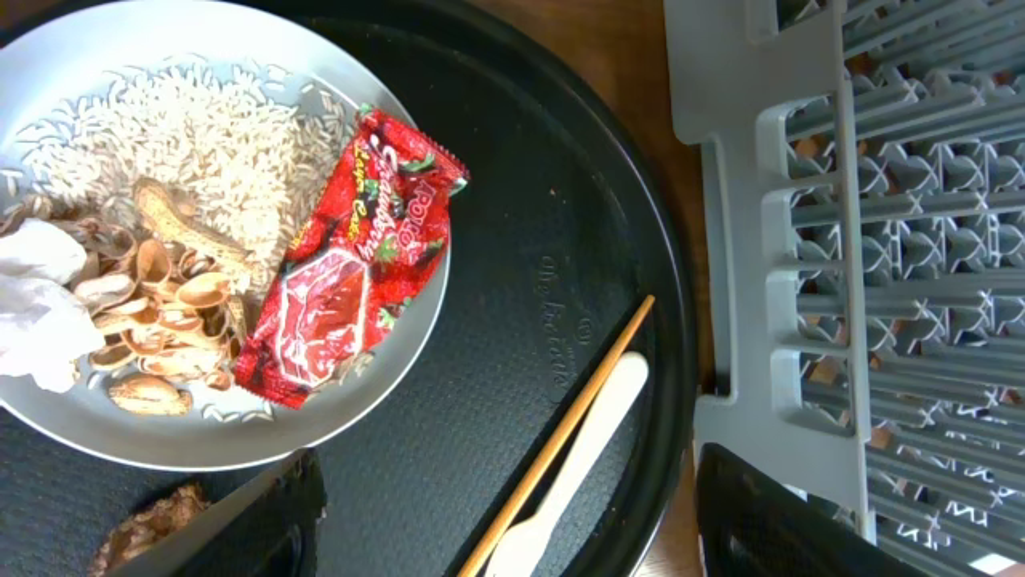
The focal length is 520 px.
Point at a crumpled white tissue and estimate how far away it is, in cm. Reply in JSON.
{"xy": [36, 305], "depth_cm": 17.0}
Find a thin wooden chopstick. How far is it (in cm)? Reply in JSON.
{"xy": [596, 377], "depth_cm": 28.7}
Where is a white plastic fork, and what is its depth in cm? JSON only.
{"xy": [593, 431], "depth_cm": 28.4}
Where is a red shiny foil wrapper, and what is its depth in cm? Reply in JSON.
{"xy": [345, 265], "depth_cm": 21.7}
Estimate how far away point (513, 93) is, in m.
0.270
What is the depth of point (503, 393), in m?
0.271
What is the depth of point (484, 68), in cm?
26.4
